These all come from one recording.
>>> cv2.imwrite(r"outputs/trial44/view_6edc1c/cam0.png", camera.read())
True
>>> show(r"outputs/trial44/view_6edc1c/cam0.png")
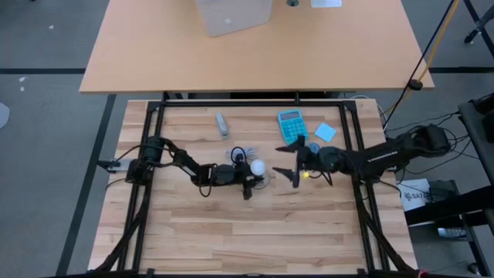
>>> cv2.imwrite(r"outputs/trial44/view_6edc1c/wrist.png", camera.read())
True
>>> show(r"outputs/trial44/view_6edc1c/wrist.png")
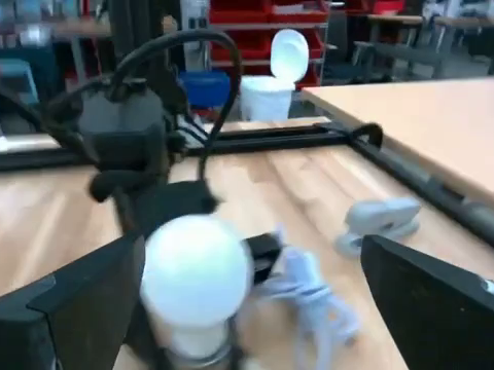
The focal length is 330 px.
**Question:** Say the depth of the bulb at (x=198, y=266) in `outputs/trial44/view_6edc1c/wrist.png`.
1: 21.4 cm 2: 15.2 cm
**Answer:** 2: 15.2 cm

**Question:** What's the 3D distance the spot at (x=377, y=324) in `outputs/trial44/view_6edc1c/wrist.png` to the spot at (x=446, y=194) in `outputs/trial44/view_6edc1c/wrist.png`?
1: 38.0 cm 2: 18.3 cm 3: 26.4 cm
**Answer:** 3: 26.4 cm

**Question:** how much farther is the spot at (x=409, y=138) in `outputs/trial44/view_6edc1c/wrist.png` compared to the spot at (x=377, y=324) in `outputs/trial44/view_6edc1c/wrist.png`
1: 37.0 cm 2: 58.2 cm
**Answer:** 1: 37.0 cm

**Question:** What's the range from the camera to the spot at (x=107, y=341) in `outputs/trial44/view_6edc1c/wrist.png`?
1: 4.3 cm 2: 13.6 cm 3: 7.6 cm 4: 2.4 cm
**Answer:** 3: 7.6 cm

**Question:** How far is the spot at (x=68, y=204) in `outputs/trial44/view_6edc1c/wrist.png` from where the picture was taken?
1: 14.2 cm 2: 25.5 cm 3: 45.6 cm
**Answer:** 3: 45.6 cm

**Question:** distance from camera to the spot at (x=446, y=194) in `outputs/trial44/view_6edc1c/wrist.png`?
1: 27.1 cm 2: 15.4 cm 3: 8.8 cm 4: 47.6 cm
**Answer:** 4: 47.6 cm

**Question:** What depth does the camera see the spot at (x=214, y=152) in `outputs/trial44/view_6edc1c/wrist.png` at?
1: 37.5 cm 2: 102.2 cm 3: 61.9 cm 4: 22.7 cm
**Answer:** 3: 61.9 cm

